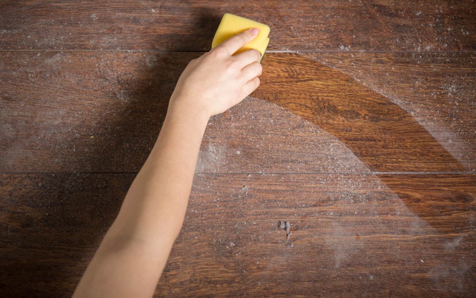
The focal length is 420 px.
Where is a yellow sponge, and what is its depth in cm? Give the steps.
Pixel: (239, 26)
Opposite edges: (218, 27), (269, 39)
Size in pixels = sqrt((269 - 218)^2 + (39 - 27)^2) = 52 px
Physical size ≈ 7.5 cm
Distance = focal length * physical size / size in pixels = 420 * 7.5 / 52 = 60.6 cm
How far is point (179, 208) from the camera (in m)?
0.485
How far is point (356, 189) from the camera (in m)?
0.607
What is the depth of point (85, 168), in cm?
60.8
